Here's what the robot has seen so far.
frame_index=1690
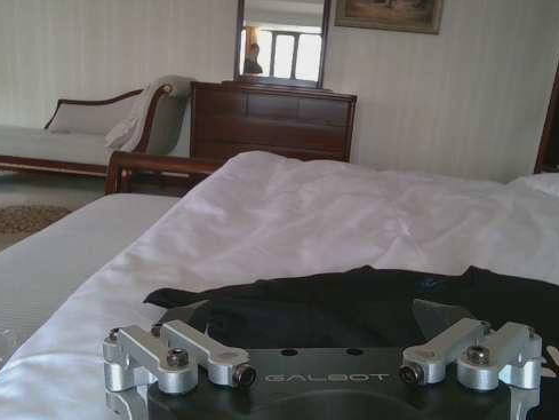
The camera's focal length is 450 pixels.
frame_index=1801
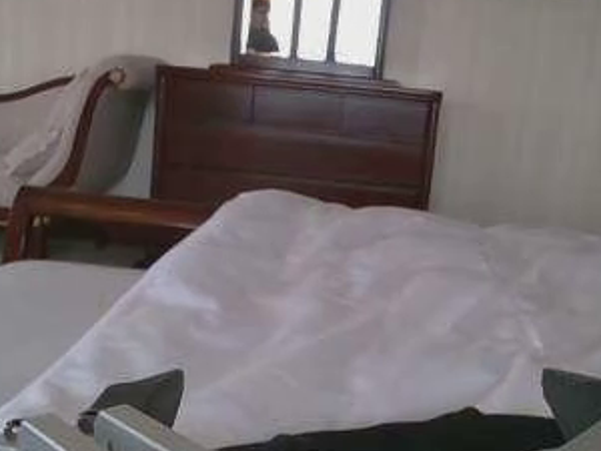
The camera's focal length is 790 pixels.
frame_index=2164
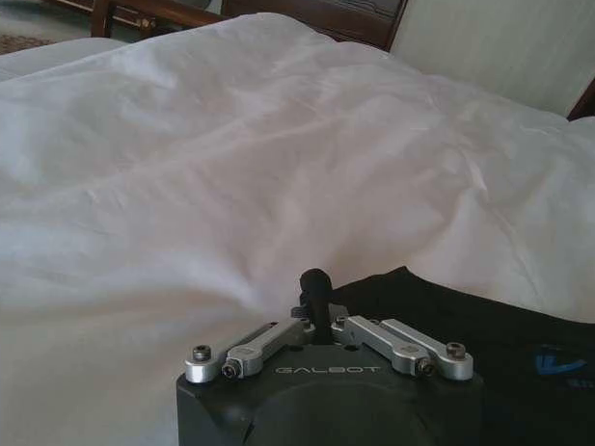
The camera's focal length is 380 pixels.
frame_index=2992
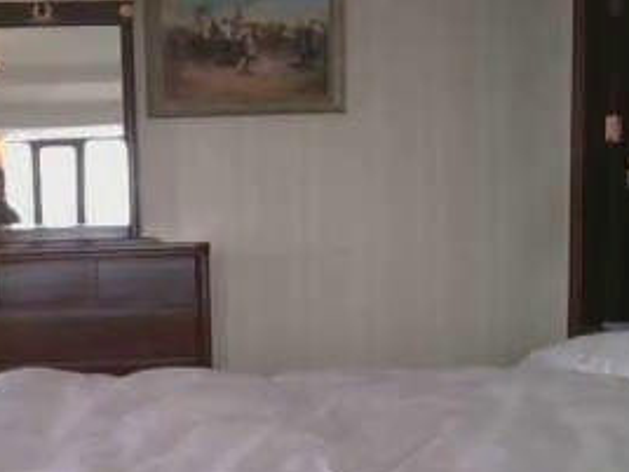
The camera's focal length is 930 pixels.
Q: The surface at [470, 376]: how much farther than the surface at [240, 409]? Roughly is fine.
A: About 36cm
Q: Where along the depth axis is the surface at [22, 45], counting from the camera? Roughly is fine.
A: About 361cm
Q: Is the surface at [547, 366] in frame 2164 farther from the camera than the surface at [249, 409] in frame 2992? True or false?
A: False
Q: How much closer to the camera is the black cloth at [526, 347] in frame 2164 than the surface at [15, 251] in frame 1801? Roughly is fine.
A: 154cm
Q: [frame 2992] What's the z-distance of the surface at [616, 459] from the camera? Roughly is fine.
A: About 103cm
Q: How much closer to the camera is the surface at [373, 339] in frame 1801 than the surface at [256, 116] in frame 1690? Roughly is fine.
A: 234cm
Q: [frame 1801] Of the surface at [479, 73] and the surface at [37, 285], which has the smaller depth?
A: The surface at [37, 285]
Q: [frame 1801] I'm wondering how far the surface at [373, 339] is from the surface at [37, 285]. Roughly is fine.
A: About 91cm
